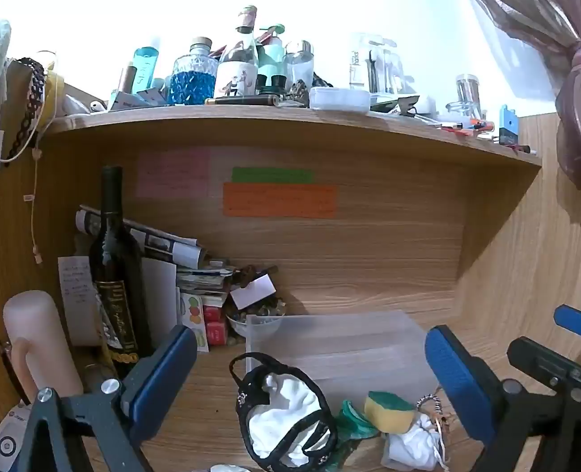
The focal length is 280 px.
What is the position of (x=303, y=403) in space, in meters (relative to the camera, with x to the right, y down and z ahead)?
(0.009, 0.157, 0.224)

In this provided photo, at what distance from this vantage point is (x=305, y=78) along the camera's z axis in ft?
1.142

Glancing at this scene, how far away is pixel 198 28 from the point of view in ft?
1.328

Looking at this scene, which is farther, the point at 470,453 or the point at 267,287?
the point at 267,287

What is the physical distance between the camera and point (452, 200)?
0.508m

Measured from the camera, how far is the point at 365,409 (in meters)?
0.241

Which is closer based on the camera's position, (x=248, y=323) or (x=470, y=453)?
(x=470, y=453)

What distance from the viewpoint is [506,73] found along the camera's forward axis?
0.362 metres

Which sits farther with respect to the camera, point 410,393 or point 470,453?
point 410,393

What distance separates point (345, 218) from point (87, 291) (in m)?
0.451

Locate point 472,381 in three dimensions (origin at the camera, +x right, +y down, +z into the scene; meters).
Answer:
(0.056, 0.045, 0.063)

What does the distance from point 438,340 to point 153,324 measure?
39.4cm

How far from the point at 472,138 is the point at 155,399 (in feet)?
1.267

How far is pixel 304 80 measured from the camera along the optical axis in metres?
0.348

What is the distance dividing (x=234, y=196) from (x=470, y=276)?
50.1 centimetres

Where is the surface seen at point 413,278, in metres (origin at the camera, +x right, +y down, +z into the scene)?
(0.256, 0.087, 0.532)

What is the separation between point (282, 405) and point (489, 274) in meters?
0.453

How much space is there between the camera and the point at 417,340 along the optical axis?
0.343m

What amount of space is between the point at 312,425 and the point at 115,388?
0.673 feet

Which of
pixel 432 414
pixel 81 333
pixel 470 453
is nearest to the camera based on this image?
pixel 470 453

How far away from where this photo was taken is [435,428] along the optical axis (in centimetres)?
19.7

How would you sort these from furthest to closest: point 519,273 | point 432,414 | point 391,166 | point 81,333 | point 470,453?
point 391,166, point 519,273, point 81,333, point 432,414, point 470,453

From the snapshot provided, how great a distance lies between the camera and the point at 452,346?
0.264 ft
